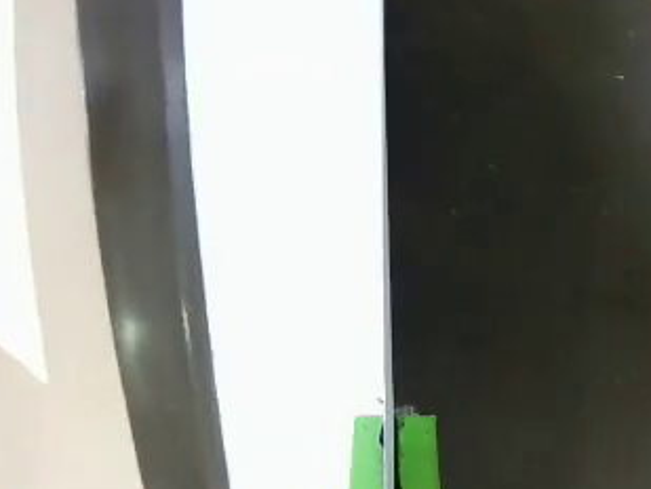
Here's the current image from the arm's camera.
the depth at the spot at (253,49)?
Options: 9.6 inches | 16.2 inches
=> 9.6 inches
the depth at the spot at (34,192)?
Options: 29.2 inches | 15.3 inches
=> 15.3 inches
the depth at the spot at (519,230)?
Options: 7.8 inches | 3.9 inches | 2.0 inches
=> 7.8 inches
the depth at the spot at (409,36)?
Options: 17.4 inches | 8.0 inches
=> 8.0 inches
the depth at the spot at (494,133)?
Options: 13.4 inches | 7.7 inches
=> 7.7 inches
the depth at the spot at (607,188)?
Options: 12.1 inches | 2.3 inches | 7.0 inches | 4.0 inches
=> 7.0 inches
